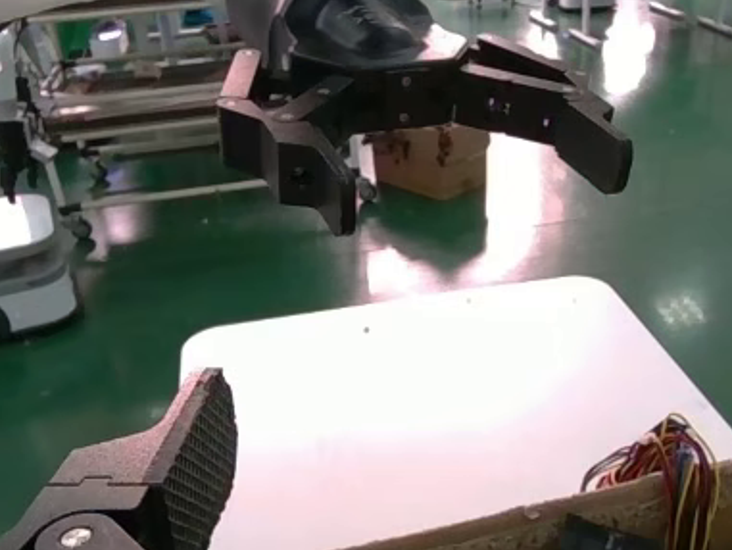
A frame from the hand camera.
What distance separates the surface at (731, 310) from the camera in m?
2.27 metres
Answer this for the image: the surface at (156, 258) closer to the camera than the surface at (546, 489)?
no
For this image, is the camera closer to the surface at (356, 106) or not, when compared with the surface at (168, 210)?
yes
